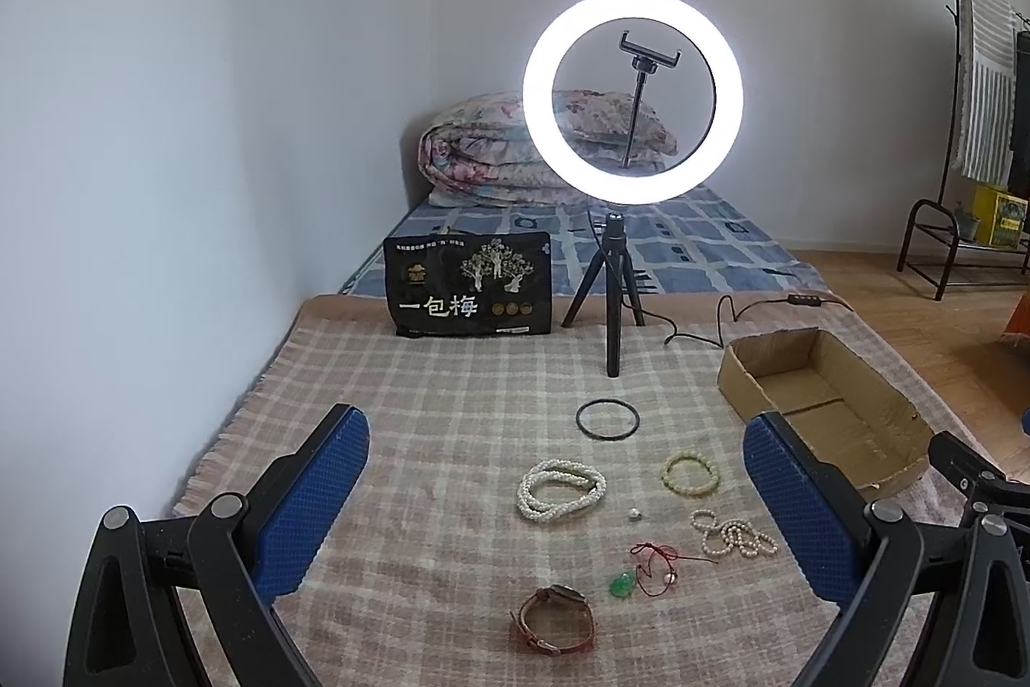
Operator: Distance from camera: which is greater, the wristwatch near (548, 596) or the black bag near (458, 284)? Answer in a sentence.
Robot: The black bag is more distant.
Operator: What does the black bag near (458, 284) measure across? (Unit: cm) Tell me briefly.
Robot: Looks like 14.2 centimetres.
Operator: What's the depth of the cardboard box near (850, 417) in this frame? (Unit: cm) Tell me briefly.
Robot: About 45.9 centimetres.
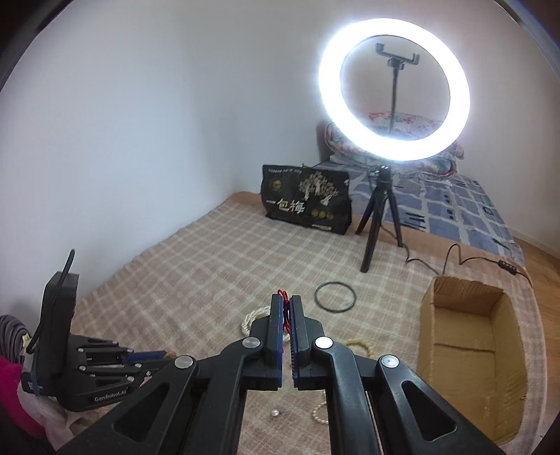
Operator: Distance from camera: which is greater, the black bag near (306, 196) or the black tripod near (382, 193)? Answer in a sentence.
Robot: The black bag is more distant.
